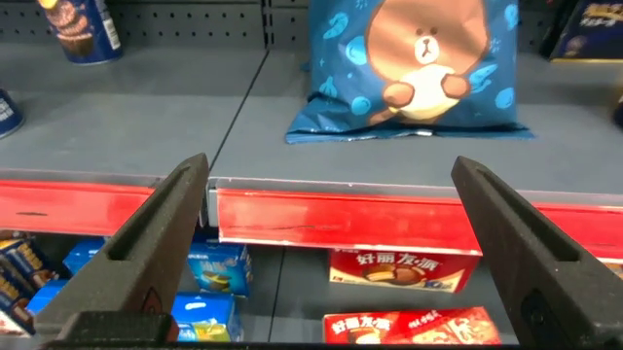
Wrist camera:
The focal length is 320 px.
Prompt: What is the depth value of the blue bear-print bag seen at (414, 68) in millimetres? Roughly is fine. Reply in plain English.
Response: Roughly 241 mm.

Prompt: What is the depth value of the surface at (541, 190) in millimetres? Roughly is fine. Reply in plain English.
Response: Roughly 223 mm.

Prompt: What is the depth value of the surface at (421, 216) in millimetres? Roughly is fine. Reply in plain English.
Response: Roughly 223 mm.

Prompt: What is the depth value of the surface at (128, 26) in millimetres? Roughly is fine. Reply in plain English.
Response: Roughly 444 mm.

